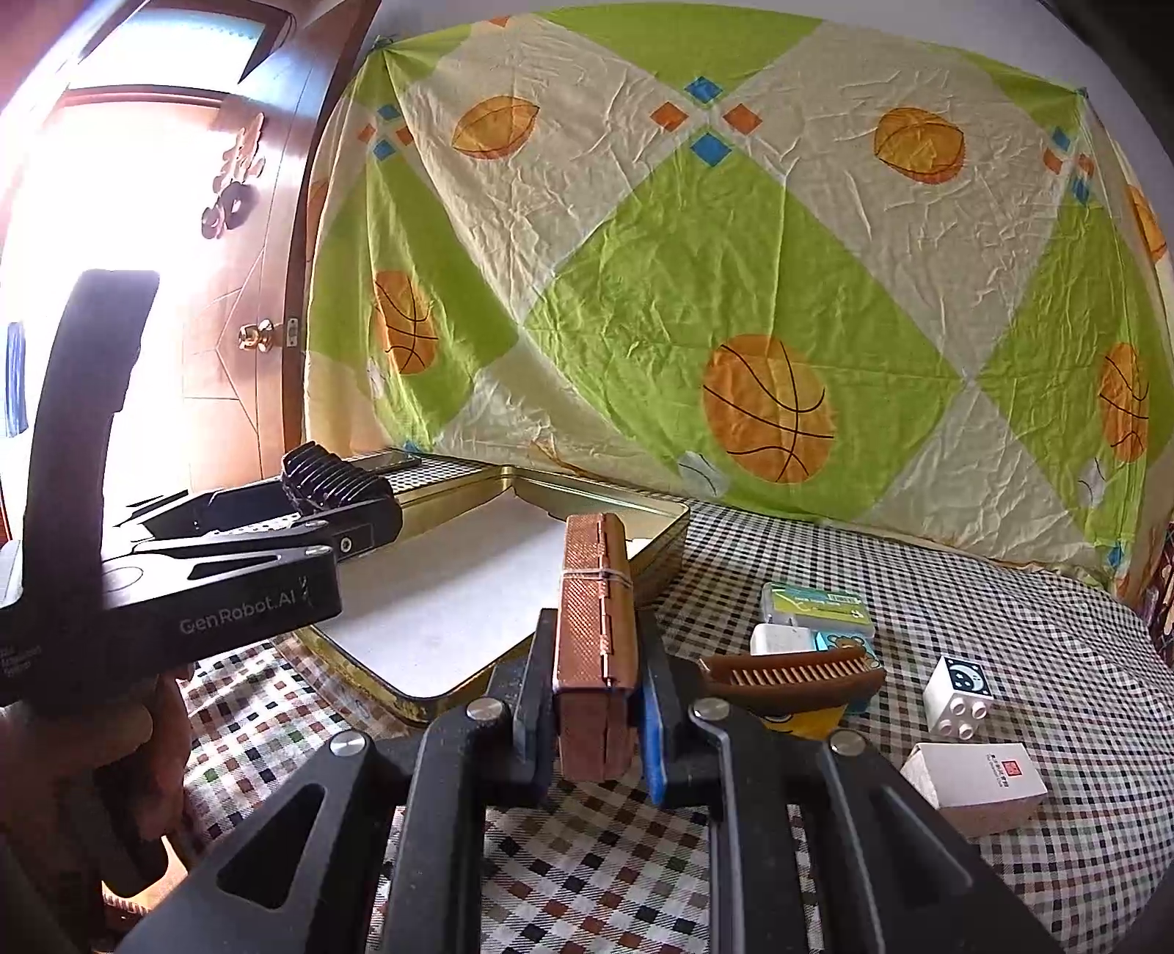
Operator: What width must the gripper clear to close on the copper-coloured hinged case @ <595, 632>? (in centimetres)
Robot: 1.7 centimetres
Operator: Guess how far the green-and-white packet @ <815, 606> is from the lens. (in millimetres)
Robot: 266 millimetres
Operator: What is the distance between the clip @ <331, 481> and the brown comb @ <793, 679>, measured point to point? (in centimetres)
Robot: 21.5 centimetres
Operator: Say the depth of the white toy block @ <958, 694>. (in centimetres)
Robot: 16.3 centimetres
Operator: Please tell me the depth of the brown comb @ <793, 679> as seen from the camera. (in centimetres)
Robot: 16.8 centimetres
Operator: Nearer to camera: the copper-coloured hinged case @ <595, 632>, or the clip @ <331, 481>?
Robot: the copper-coloured hinged case
